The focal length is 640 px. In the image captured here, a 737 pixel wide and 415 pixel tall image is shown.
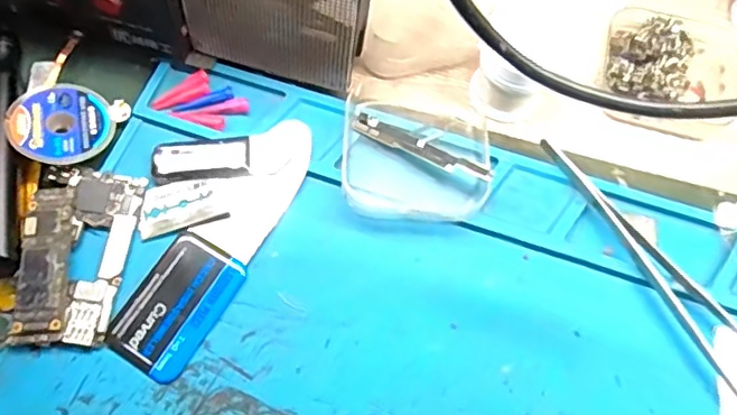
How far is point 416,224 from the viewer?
0.934ft

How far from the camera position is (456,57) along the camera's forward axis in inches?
12.68

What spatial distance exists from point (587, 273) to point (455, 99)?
9.9cm

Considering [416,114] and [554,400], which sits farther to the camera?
[416,114]

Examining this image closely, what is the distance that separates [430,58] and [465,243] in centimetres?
9.7

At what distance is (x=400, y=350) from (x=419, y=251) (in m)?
0.042

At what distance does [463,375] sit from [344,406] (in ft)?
0.158

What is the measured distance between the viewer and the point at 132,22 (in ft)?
0.931

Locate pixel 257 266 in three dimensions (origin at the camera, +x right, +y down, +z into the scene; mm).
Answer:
(-48, 24, 271)

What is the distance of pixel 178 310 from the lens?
0.259 metres

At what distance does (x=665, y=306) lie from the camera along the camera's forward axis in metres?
0.277

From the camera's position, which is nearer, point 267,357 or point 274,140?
point 267,357

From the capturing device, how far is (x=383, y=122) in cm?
29.4

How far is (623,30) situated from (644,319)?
0.147 metres

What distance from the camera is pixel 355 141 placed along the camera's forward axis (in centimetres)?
29.2

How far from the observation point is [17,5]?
0.965 ft

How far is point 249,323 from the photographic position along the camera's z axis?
26.1 cm

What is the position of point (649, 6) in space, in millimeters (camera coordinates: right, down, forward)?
(146, -106, 339)

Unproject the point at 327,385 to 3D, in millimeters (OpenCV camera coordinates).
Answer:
(-17, 68, 256)

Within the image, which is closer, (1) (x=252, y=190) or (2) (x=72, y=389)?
(2) (x=72, y=389)

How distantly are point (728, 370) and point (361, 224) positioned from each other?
0.152 meters
